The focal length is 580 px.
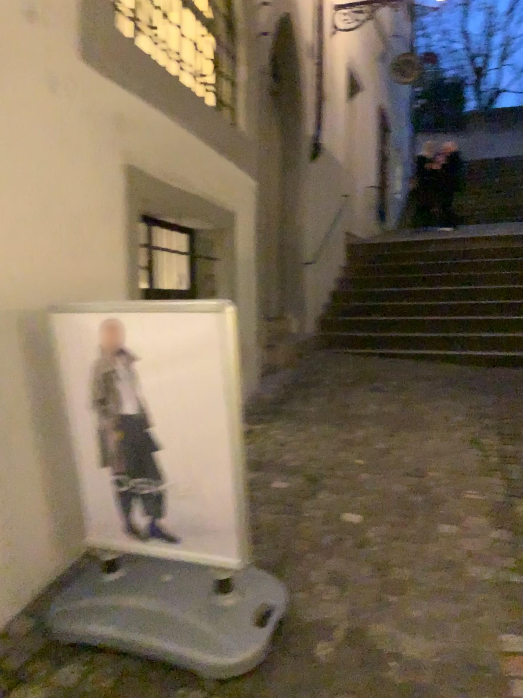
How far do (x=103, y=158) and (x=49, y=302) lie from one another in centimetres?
75

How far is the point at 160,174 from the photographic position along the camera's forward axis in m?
3.10

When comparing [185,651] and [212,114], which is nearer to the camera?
[185,651]

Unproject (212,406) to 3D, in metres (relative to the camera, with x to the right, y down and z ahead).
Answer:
(-0.15, 0.20, 1.84)

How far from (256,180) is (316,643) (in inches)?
148

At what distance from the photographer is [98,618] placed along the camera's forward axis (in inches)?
75.2

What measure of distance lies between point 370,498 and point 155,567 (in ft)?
4.14

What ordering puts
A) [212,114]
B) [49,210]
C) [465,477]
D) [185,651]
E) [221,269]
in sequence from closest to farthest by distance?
[185,651] < [49,210] < [465,477] < [212,114] < [221,269]

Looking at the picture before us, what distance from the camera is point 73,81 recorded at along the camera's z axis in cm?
233

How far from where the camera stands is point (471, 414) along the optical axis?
4.15 metres

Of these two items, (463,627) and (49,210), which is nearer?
(463,627)

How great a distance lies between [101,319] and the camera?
1.89 meters

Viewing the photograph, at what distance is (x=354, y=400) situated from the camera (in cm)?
456

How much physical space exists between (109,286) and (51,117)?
74 centimetres

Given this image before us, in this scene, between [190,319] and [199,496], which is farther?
[199,496]

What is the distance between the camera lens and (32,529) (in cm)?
213

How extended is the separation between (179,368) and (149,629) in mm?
834

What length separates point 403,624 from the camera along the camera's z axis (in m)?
1.97

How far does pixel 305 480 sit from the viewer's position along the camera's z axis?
10.4 feet

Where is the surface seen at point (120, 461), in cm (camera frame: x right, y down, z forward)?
(-49, 41, 202)

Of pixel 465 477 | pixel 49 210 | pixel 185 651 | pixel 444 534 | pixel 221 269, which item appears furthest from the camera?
pixel 221 269

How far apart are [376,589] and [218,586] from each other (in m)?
0.62

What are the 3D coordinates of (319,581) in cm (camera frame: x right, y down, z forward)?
(22, 91, 223)
